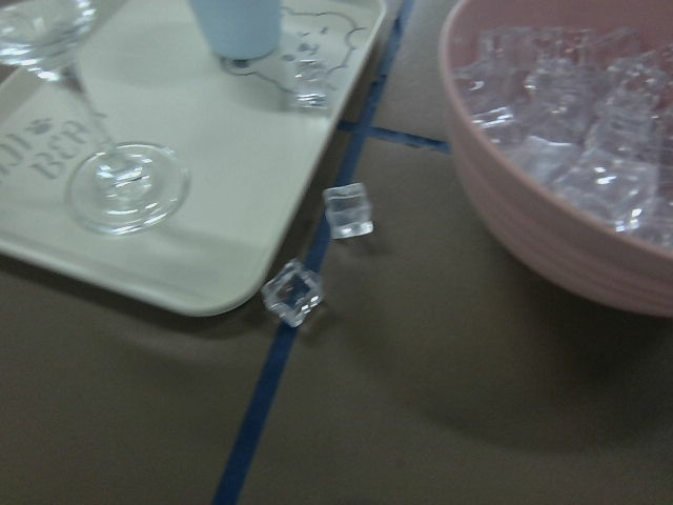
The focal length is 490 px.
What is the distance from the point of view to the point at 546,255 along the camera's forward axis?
194 millimetres

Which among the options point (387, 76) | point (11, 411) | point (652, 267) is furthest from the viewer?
point (387, 76)

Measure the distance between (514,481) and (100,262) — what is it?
23.1 centimetres

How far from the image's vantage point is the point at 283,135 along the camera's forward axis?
316 millimetres

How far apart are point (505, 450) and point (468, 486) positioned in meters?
0.023

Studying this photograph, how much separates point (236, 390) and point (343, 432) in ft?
0.175

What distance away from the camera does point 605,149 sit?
0.236 metres

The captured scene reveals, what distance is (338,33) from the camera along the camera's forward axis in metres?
0.376

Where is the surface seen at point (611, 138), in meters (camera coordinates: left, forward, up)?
(-0.135, 0.241, 0.058)

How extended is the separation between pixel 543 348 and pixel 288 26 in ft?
0.980

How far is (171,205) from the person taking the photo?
286mm

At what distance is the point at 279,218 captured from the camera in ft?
0.917

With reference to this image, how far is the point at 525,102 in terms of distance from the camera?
0.257 m

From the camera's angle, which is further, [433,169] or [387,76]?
[387,76]

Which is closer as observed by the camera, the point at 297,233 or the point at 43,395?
the point at 43,395

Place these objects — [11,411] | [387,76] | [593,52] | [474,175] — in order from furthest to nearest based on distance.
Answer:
[387,76] → [593,52] → [11,411] → [474,175]

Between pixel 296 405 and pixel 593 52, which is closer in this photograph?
pixel 296 405

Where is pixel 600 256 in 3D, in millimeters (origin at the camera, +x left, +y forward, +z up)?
(-92, 170, 0)

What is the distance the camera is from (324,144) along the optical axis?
31.2 cm

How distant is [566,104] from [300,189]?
15.2 cm

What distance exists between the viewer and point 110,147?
0.300 meters

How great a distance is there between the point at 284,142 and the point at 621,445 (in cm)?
24.4

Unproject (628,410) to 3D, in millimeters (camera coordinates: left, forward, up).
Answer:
(-134, 224, -72)
